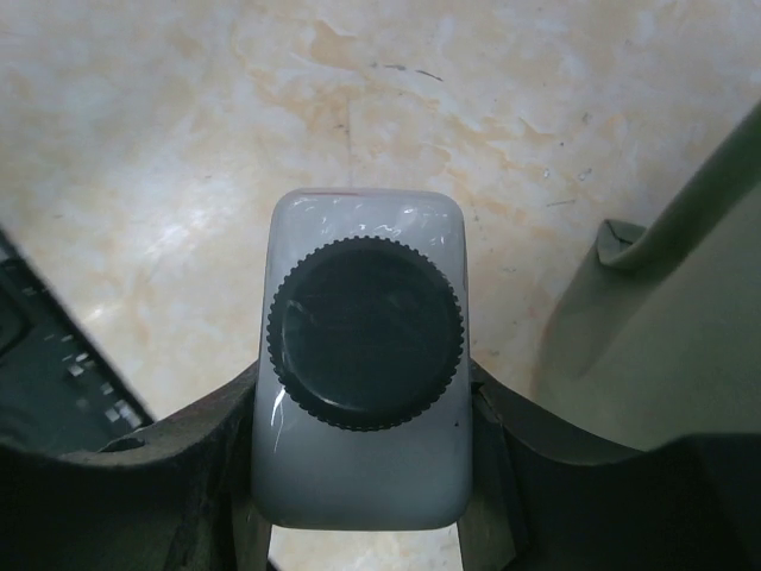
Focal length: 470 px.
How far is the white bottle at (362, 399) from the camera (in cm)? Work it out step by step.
Actual size ~ 7.2 cm
Edges: (362, 190), (362, 529)
Apparent size = 529 - 190 = 339 px
Depth = focal length * actual size / apparent size = 470 * 7.2 / 339 = 10.0 cm
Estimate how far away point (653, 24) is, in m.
0.312
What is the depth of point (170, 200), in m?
0.301
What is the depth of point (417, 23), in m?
0.312
